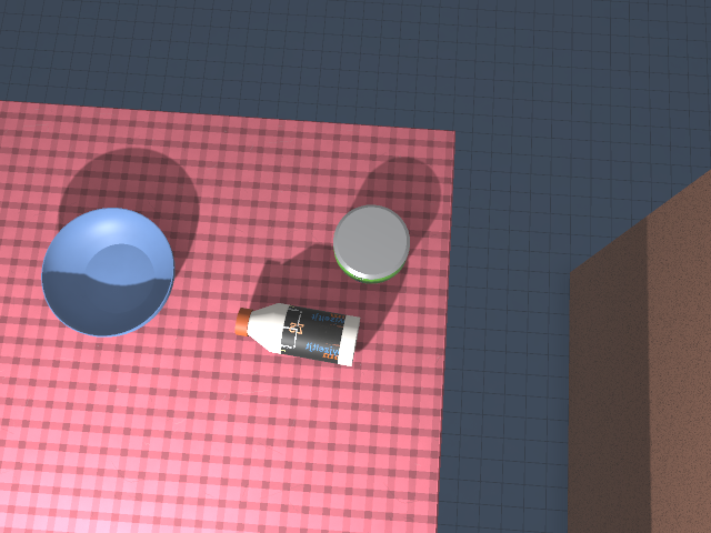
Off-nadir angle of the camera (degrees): 13
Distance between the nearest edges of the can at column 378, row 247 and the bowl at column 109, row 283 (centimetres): 17.5
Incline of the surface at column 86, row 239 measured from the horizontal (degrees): 39
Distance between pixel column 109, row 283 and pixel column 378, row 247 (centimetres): 30.7
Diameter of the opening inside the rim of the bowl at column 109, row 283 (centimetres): 14.1
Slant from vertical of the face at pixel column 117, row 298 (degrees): 90
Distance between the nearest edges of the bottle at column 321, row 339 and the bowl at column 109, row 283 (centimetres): 7.8
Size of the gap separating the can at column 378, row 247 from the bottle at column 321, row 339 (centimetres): 4.3
